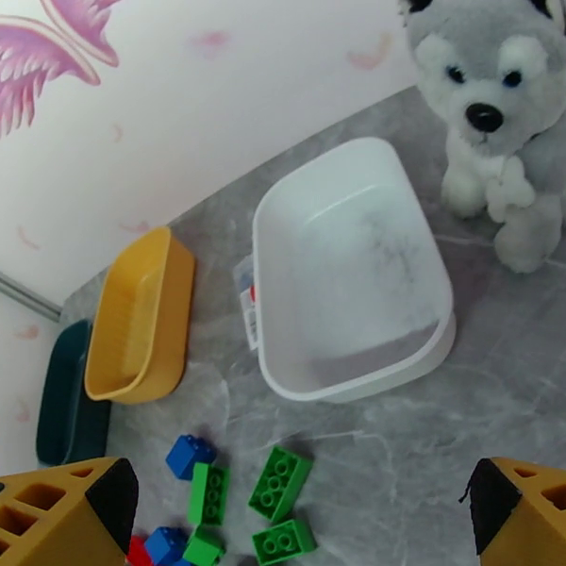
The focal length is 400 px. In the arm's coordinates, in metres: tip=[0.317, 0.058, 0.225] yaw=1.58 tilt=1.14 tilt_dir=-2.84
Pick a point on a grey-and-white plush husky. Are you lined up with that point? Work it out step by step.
Grey-and-white plush husky: pixel (515, 141)
Where the gripper would land, going straight down: (463, 491)
Gap right in the image ~ 0.097 m
Gap up in the image ~ 0.164 m
Image right, in the arm's axes = (cos(yaw), sin(yaw)) = (cos(1.58), sin(1.58)) = (-0.009, 1.000)
Image up, in the arm's axes = (-sin(yaw), cos(yaw)) = (-1.000, -0.009)
Move = gap right * image right + gap up * image up = 0.097 * (-0.009, 1.000) + 0.164 * (-1.000, -0.009) = (-0.165, 0.096) m
Goal = tip + move = (0.317, 0.058) + (-0.165, 0.096) = (0.152, 0.154) m
Length of the move = sqrt((-0.165)**2 + 0.096**2) = 0.191 m
Lined up (within 0.02 m)? 0.191 >= 0.02, so no
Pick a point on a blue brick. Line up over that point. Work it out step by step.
Blue brick: pixel (188, 455)
Where the gripper would land, going straight down: (463, 491)
Gap right in the image ~ -0.255 m
Gap up in the image ~ 0.051 m
Image right, in the arm's axes = (cos(yaw), sin(yaw)) = (cos(1.58), sin(1.58)) = (-0.009, 1.000)
Image up, in the arm's axes = (-sin(yaw), cos(yaw)) = (-1.000, -0.009)
Move = gap right * image right + gap up * image up = -0.255 * (-0.009, 1.000) + 0.051 * (-1.000, -0.009) = (-0.049, -0.255) m
Goal = tip + move = (0.317, 0.058) + (-0.049, -0.255) = (0.268, -0.197) m
Length of the move = sqrt((-0.049)**2 + (-0.255)**2) = 0.260 m
Lined up before the move (within 0.02 m)? 0.260 >= 0.02, so no
